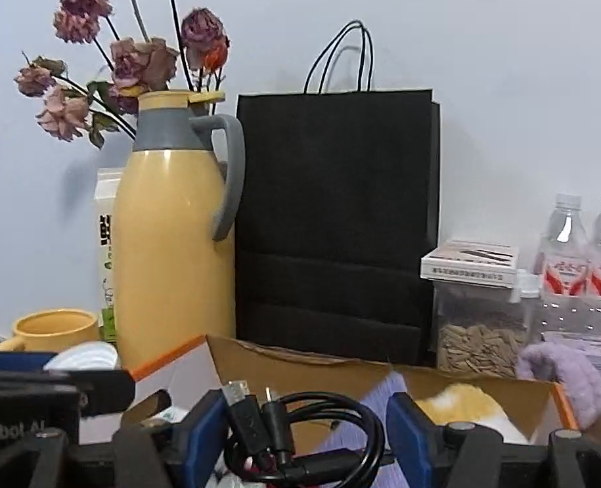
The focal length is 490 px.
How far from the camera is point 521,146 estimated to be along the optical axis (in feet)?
1.84

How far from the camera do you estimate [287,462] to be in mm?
121

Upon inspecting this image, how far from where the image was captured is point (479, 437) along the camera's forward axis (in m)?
0.09

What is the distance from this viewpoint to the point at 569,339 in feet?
1.58

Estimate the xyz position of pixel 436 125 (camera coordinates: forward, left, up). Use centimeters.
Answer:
(52.0, -15.0, 13.3)

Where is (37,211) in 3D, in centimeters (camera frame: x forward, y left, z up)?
(90.2, 54.1, 7.5)

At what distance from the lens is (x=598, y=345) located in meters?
0.46

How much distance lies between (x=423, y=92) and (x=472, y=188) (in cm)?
16.4

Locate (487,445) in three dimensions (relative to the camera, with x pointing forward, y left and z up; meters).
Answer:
(0.083, -0.036, -0.038)

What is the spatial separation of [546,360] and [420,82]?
15.05 inches

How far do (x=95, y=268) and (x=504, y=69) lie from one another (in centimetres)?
75.1

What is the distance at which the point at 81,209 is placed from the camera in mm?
850

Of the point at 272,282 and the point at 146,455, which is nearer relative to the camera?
the point at 146,455

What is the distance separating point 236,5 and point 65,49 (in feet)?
1.28

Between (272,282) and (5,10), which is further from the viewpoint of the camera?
(5,10)

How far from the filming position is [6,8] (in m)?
0.90

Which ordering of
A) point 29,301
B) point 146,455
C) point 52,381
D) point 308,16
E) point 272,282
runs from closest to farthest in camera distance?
1. point 146,455
2. point 52,381
3. point 272,282
4. point 308,16
5. point 29,301

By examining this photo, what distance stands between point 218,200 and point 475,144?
329mm

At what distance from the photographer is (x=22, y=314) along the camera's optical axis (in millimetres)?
967

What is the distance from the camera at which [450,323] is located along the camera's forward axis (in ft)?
1.65

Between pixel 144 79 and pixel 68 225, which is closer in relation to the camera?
pixel 144 79

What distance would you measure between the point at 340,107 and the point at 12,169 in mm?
772

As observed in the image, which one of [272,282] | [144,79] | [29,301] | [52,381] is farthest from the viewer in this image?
[29,301]
